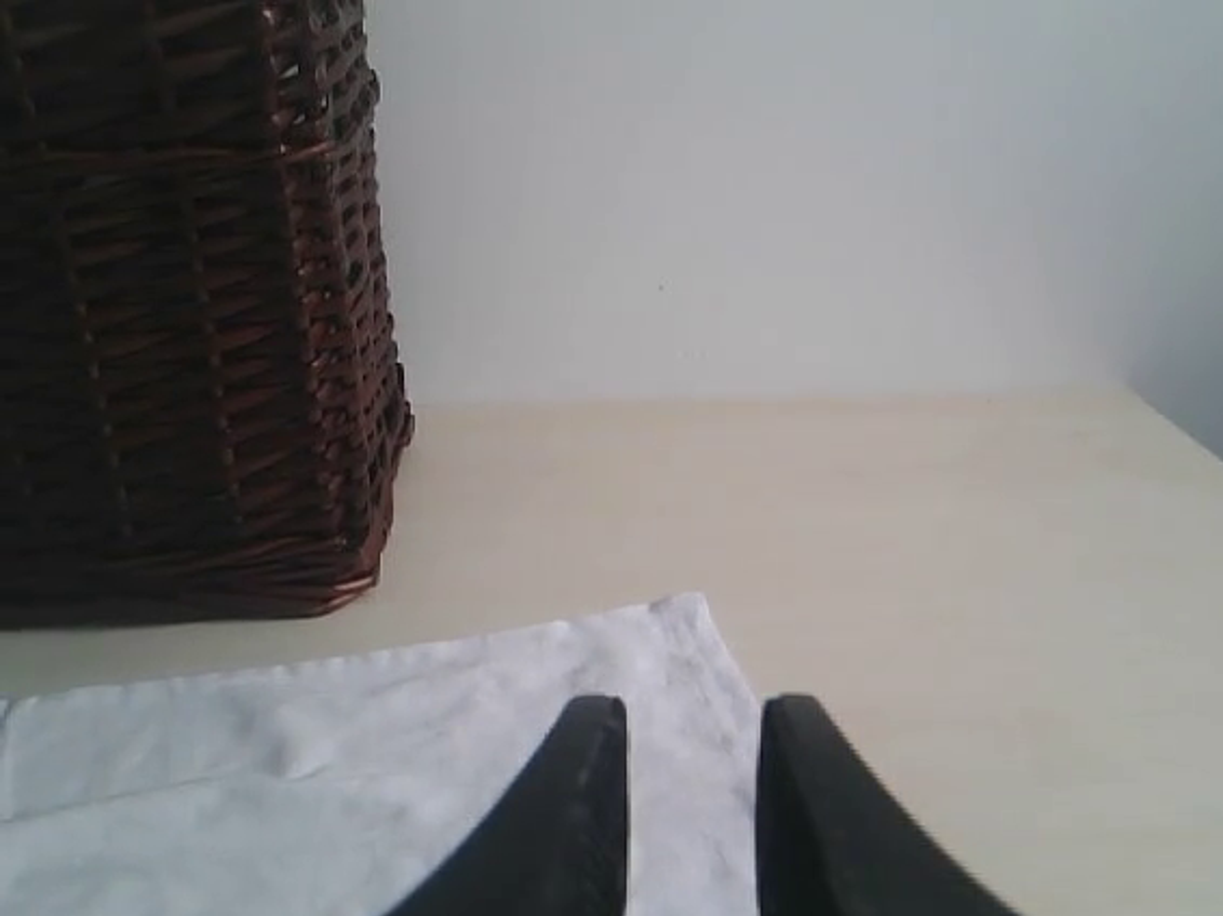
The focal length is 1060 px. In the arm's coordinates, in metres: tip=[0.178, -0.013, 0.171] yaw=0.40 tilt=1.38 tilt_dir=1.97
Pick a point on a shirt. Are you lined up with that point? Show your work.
Shirt: pixel (327, 800)
Spot straight below the gripper: below the image
Offset right in the image ≈ -0.120 m
Offset up in the image ≈ 0.179 m
Image right, in the arm's axes = (cos(yaw), sin(yaw)) = (cos(0.40), sin(0.40)) = (0.921, 0.389)
Image up, in the arm's axes = (-sin(yaw), cos(yaw)) = (-0.389, 0.921)
Move = offset right × image right + offset up × image up = -0.120 × (0.921, 0.389) + 0.179 × (-0.389, 0.921) = (-0.180, 0.118) m
Target = tip + move = (0.178, -0.013) + (-0.180, 0.118) = (-0.002, 0.105) m
Distance to move = √((-0.180)² + 0.118²) = 0.215 m
Lined up (within 0.02 m)? 0.215 ≥ 0.02, so no
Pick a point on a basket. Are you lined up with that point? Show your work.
Basket: pixel (176, 322)
Spot straight below the gripper: below the image
Offset right in the image ≈ -0.192 m
Offset up in the image ≈ 0.298 m
Image right, in the arm's axes = (cos(yaw), sin(yaw)) = (cos(0.40), sin(0.40)) = (0.921, 0.389)
Image up, in the arm's axes = (-sin(yaw), cos(yaw)) = (-0.389, 0.921)
Move = offset right × image right + offset up × image up = -0.192 × (0.921, 0.389) + 0.298 × (-0.389, 0.921) = (-0.293, 0.200) m
Target = tip + move = (0.178, -0.013) + (-0.293, 0.200) = (-0.115, 0.187) m
Distance to move = √((-0.293)² + 0.200²) = 0.355 m
Lined up (within 0.02 m)? 0.355 ≥ 0.02, so no
